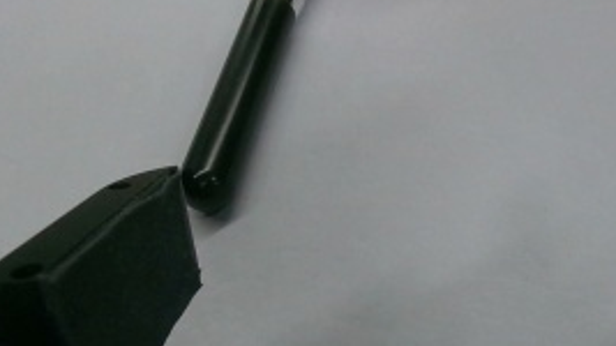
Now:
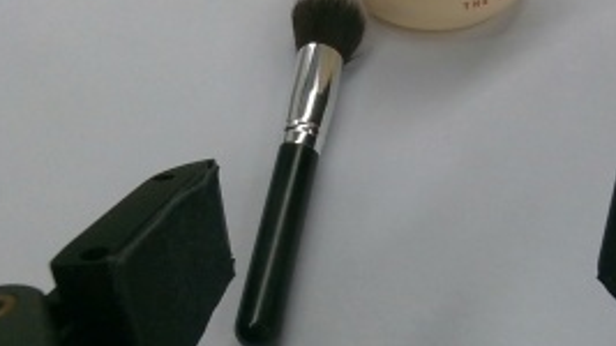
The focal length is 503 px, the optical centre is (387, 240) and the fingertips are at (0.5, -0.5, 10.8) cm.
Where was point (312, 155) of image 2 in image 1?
[288, 11]
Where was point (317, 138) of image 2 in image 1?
out of view
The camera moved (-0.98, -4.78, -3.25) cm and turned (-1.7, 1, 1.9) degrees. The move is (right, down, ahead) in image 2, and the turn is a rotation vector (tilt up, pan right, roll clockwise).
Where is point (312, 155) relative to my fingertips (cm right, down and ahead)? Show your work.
Match in image 1: (288, 11)
Lens distortion: small
Corrected for the turn = (288, 11) rotated by (1.7, -1, -1.9) degrees = (269, -5)
Disparity in y = -5 − 155 = -160 px
Pixels from centre = -5 − 240 = -245 px
Depth = (focal length × move down − pixels from centre × move ahead) ÷ disparity = (503 × (-4.78) − (-245) × (-3.25)) ÷ (-160) = (-2404.34 − 796.25) ÷ (-160) = -3200.59 ÷ (-160) = 20.0 cm
Right of the camera = (x − centre x) × depth ÷ focal length = (312 − 387) × 20.0 ÷ 503 = -3.0 cm
Down from the camera = (y − centre y) × depth ÷ focal length = (155 − 240) × 20.0 ÷ 503 = -3.4 cm
Offset = (right, down, depth) − fingertips = (-3.0, -3.4, 20.0) − (0.5, -0.5, 10.8) = (-3.5, -2.9, 9.2) cm
Would the fingertips close on that exact spot? no
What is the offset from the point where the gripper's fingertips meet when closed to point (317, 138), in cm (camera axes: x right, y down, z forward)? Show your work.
Match in image 1: out of view, so can't triangulate
Estimated depth ≈ 20.6 cm
Right of the camera = (x − centre x) × depth ÷ focal length = (317 − 387) × 20.6 ÷ 503 = -2.9 cm
Down from the camera = (y − centre y) × depth ÷ focal length = (138 − 240) × 20.6 ÷ 503 = -4.2 cm
Offset = (right, down, depth) − fingertips = (-2.9, -4.2, 20.6) − (0.5, -0.5, 10.8) = (-3.4, -3.7, 9.8) cm
Would the fingertips close on that exact spot? no
